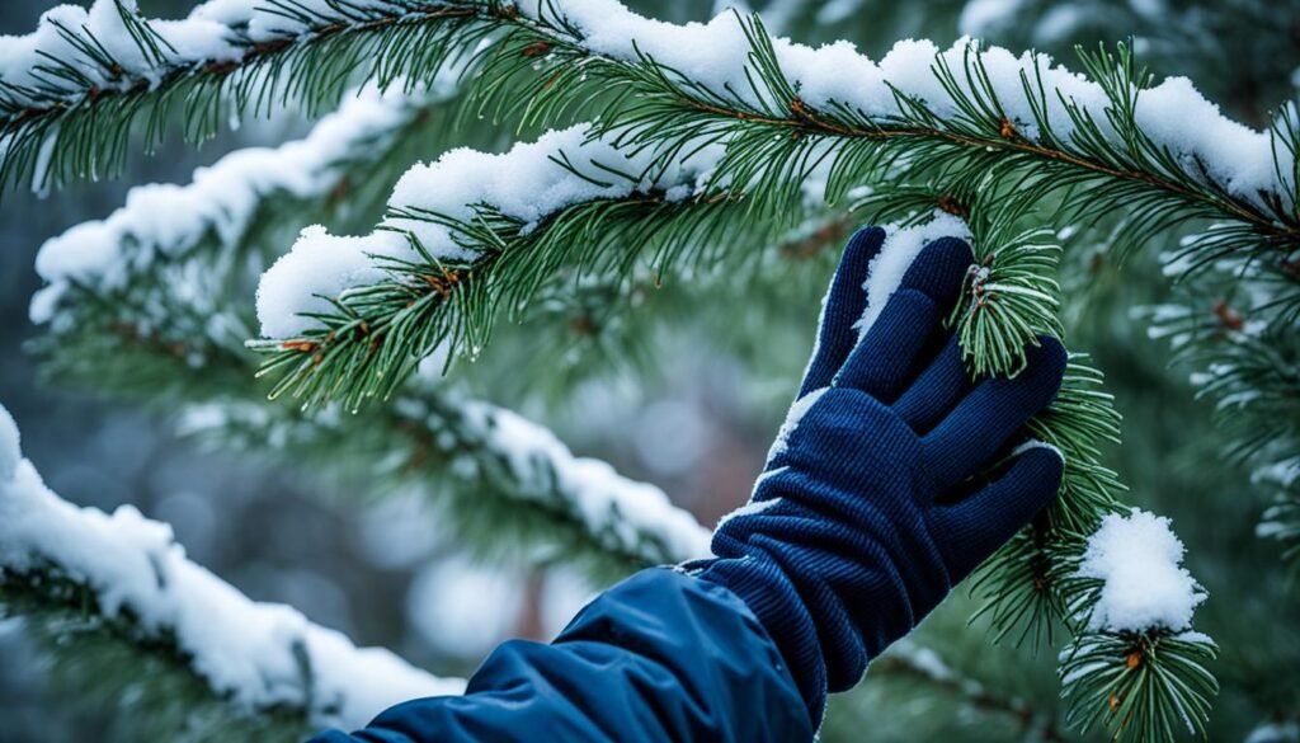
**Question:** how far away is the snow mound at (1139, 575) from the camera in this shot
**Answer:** Depth: 21.9 inches.

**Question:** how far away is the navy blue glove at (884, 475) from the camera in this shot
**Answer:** Depth: 23.8 inches.

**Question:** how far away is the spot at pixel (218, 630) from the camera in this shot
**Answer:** Depth: 33.9 inches.

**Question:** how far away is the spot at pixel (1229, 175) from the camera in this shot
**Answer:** Depth: 23.8 inches.

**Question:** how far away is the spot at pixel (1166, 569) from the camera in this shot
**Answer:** Depth: 22.1 inches.

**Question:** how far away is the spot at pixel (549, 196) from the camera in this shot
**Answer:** Depth: 24.4 inches.

